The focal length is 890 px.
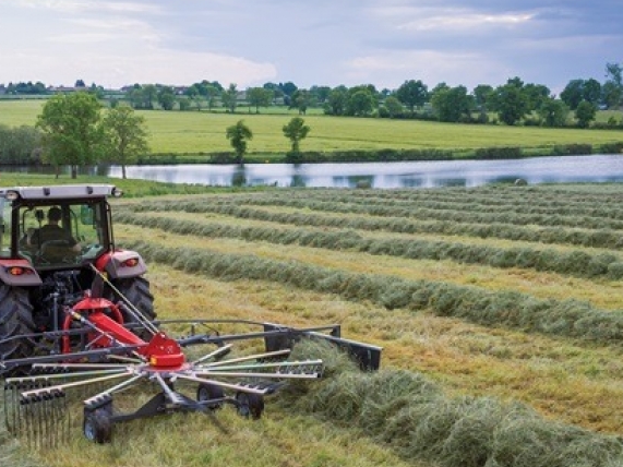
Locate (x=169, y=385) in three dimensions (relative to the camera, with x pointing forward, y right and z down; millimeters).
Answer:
(6970, -1117, 1199)

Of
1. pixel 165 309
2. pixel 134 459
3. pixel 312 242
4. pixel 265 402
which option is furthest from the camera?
pixel 312 242

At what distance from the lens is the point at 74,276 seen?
900 cm

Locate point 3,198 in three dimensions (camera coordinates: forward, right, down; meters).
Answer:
(8.73, -3.06, -0.35)

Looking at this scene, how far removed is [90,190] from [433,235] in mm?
12834

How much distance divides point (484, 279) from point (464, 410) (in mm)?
7955

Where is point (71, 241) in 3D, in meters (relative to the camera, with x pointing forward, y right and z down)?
(9.10, -2.48, 0.08)

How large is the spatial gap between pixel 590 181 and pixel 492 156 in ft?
90.9

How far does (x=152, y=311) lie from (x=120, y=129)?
54.6 m

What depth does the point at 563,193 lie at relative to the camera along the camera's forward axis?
32760mm

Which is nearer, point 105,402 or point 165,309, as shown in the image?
point 105,402

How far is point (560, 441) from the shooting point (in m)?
6.07

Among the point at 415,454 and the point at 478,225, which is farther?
the point at 478,225

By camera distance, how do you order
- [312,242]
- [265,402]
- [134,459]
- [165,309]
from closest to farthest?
[134,459], [265,402], [165,309], [312,242]

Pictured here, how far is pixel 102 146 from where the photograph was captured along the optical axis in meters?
58.4

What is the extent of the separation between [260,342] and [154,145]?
6897 cm

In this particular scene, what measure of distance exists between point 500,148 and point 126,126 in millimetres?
32570

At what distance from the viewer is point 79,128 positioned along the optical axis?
57.3 meters

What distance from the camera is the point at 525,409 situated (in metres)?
6.81

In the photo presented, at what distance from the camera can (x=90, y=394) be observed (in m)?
7.89

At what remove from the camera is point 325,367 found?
7877 mm

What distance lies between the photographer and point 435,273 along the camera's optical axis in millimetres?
15270
